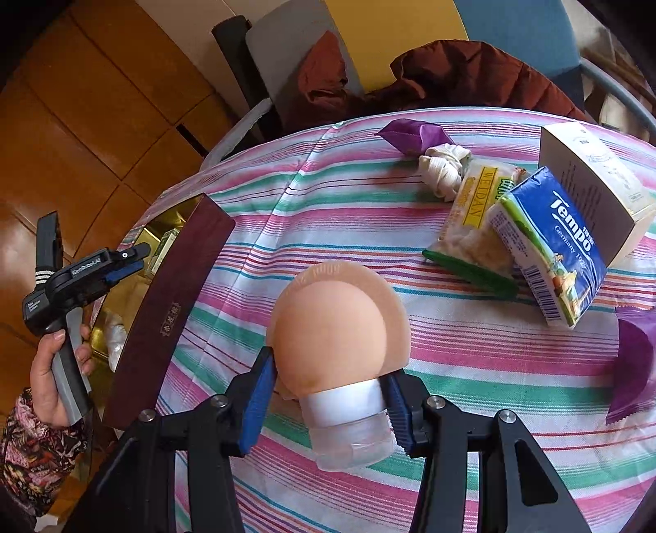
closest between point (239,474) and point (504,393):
point (504,393)
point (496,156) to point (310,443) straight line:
264 mm
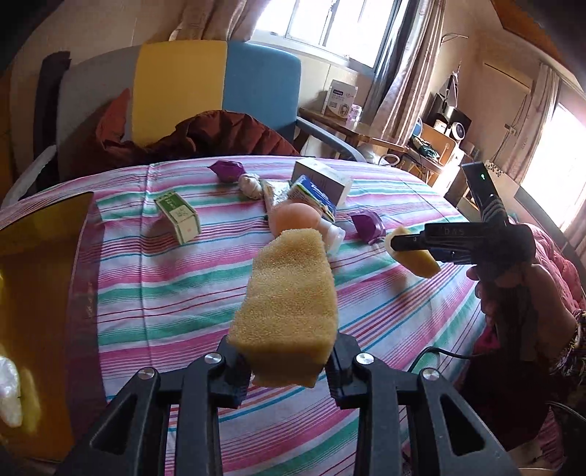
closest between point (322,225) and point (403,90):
point (322,225)
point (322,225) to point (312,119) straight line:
1184 mm
